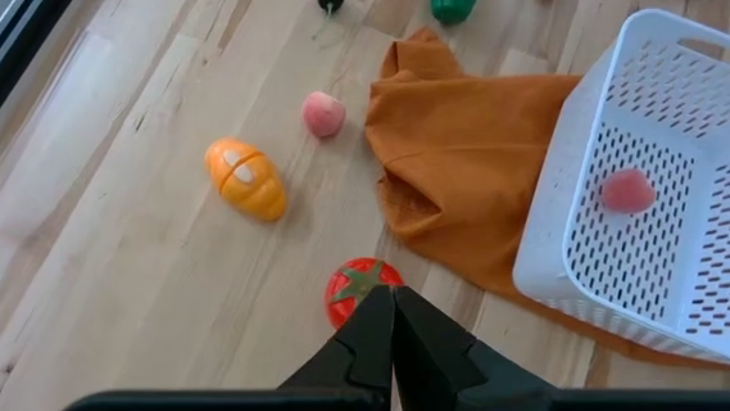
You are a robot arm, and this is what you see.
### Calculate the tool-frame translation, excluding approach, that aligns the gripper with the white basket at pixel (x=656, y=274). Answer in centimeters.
21.0 centimeters to the right, then 7.7 centimeters down

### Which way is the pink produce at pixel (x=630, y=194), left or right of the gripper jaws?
Right

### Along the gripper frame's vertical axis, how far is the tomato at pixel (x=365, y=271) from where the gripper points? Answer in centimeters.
5.7 centimeters down

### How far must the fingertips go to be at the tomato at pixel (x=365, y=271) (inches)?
About 6.1 inches

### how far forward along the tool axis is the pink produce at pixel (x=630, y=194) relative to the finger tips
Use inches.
About 7.5 inches

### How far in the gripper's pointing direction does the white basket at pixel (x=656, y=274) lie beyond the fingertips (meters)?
About 0.184 meters

